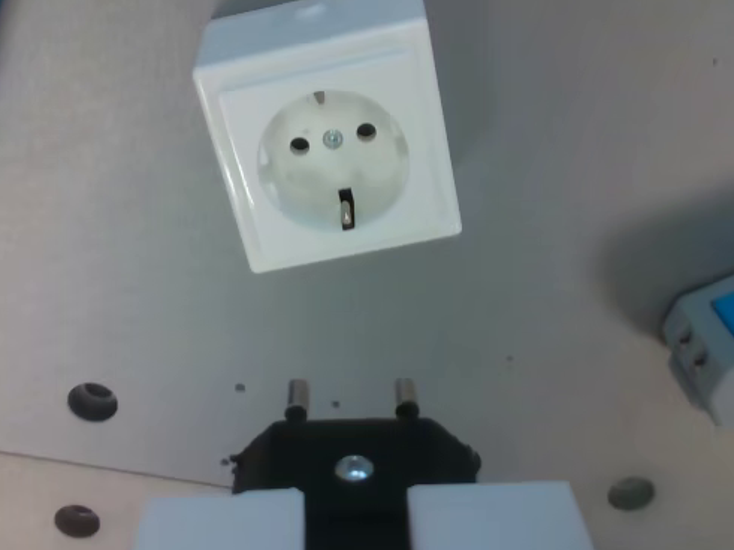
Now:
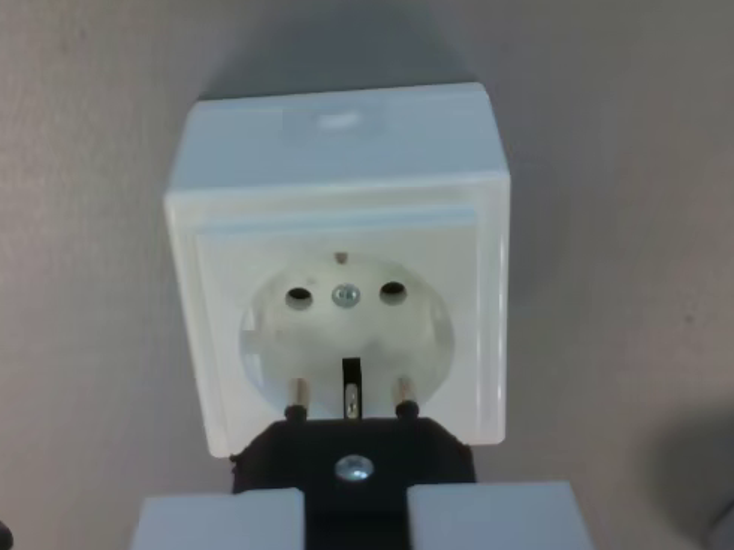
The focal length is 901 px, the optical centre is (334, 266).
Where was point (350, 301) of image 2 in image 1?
[336, 143]
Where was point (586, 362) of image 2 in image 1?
[536, 191]
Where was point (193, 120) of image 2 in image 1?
[209, 29]
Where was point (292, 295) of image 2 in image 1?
[294, 145]
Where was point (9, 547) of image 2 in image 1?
[115, 411]
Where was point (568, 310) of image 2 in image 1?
[514, 149]
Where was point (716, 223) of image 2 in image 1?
[613, 61]
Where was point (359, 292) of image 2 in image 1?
[341, 135]
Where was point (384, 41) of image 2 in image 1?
out of view
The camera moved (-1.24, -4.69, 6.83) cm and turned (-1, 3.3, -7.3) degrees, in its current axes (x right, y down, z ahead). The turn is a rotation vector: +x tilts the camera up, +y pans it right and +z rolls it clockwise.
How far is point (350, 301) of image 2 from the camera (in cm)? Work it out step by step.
Same point in image 1: (336, 143)
Lens distortion: small
Corrected for the turn = (336, 143) rotated by (1, -3.3, 7.3) degrees = (301, 125)
Parallax in y = 125 - 301 = -176 px
Pixels from centre = 125 - 266 = -141 px
Depth = (focal length × move down - pixels from centre × move ahead) / parallax = (901 × (-4.69) - (-141) × 6.83) / (-176) = (-4225.69 - (-963.03)) / (-176) = -3262.66 / (-176) = 18.5 cm
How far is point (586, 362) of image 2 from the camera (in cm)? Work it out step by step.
Same point in image 1: (536, 191)
Lens distortion: small
Corrected for the turn = (536, 191) rotated by (1, -3.3, 7.3) degrees = (491, 199)
Parallax in y = 199 - 362 = -163 px
Pixels from centre = 199 - 266 = -67 px
Depth = (focal length × move down - pixels from centre × move ahead) / parallax = (901 × (-4.69) - (-67) × 6.83) / (-163) = (-4225.69 - (-457.61)) / (-163) = -3768.08 / (-163) = 23.1 cm
